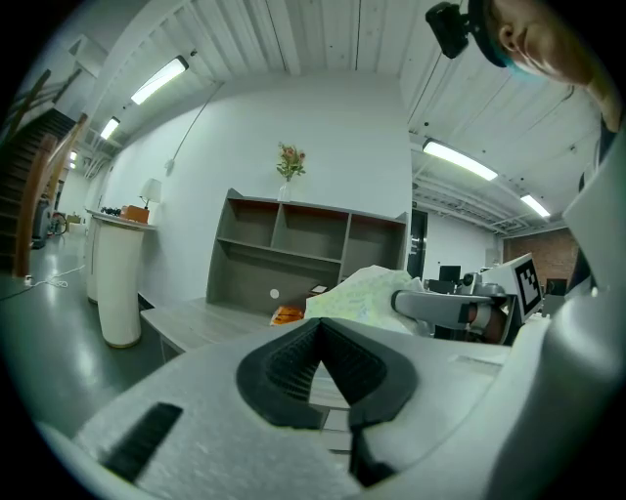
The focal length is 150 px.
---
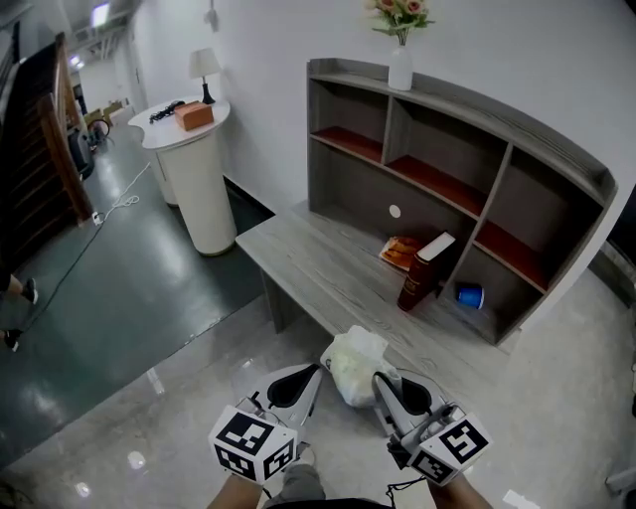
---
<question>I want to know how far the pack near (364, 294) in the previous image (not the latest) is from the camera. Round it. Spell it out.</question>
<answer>fifteen centimetres</answer>
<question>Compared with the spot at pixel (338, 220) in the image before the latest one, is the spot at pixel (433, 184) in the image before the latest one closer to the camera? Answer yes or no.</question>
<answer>no</answer>
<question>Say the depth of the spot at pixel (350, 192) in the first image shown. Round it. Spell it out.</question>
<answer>seventy-four centimetres</answer>
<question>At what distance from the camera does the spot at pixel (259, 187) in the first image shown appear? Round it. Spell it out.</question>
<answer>seventy-nine centimetres</answer>
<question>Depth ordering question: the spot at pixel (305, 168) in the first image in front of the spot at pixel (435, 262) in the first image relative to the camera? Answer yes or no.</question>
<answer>yes</answer>
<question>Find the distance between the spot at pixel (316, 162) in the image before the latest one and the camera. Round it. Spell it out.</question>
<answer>seventy-seven centimetres</answer>
